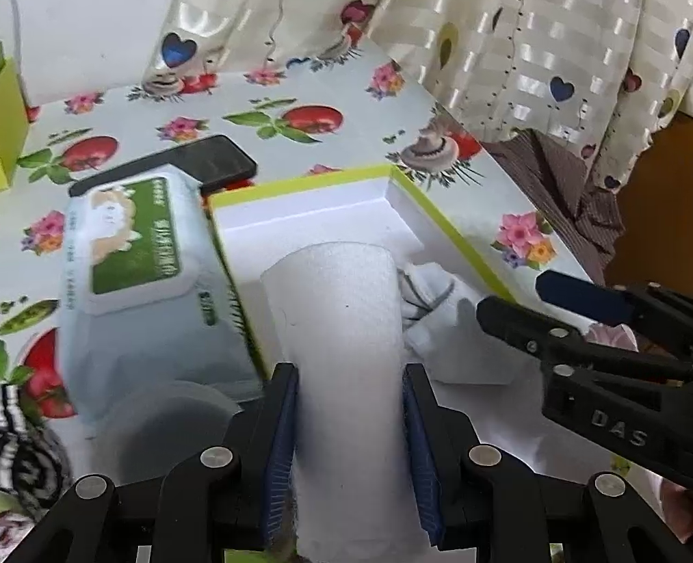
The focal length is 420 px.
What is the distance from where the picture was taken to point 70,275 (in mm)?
183

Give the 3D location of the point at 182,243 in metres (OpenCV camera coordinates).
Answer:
(-0.084, -0.019, 0.202)

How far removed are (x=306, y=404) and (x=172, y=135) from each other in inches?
14.79

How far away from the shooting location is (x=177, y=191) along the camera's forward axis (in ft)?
0.746

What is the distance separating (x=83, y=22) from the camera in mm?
363

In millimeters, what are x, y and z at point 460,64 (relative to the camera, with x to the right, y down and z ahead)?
(161, -304, 520)

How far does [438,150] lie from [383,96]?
0.111 m

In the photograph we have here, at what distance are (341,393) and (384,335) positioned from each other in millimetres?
23

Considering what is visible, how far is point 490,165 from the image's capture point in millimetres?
352

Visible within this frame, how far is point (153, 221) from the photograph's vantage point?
0.677ft

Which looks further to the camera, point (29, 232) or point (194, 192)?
point (29, 232)

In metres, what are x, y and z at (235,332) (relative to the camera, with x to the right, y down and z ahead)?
(-0.053, 0.024, 0.197)

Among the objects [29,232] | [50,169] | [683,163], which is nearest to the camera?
[29,232]

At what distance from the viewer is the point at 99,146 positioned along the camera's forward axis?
0.365 m

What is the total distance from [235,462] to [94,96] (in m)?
0.540

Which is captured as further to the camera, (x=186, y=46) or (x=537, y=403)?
(x=186, y=46)

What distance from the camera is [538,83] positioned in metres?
0.640

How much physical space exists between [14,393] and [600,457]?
1.076 ft

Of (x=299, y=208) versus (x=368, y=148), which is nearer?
(x=299, y=208)

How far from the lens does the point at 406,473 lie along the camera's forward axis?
9.9 centimetres

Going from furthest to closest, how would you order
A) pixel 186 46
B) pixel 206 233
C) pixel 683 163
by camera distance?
pixel 683 163 > pixel 186 46 > pixel 206 233

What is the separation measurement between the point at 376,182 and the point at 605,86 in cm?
58.3

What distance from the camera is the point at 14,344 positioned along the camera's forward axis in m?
0.211
